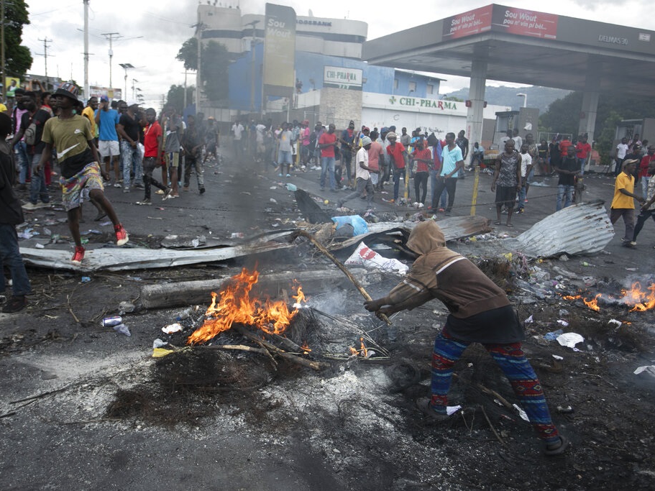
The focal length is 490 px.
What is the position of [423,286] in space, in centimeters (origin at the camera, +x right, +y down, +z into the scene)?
(66, 28, 340)

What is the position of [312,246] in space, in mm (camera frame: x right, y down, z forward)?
(-219, 21, 7127)

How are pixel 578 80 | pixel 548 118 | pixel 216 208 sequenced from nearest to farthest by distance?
pixel 216 208 → pixel 578 80 → pixel 548 118

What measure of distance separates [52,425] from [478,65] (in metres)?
23.9

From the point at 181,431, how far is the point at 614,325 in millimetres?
4739

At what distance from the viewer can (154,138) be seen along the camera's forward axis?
963cm

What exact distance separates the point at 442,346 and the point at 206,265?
3731mm

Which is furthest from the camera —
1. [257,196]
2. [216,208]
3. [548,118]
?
[548,118]

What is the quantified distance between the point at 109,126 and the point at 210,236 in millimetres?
3895

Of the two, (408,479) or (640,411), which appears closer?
(408,479)

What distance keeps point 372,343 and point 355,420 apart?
110 centimetres

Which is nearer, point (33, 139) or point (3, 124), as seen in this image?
point (3, 124)

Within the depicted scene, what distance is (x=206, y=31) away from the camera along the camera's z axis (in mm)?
7506

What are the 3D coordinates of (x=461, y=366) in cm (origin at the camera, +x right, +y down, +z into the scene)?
(115, 104, 426)

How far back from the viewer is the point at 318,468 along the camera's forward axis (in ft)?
9.57

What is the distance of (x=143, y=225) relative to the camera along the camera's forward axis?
8.32m

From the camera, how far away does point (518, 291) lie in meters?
6.59

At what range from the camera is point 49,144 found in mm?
5667

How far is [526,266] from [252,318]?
477 centimetres

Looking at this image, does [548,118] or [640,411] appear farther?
[548,118]

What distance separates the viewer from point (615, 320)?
5.77 m

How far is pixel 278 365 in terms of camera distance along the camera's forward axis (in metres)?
3.94

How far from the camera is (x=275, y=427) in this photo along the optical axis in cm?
325
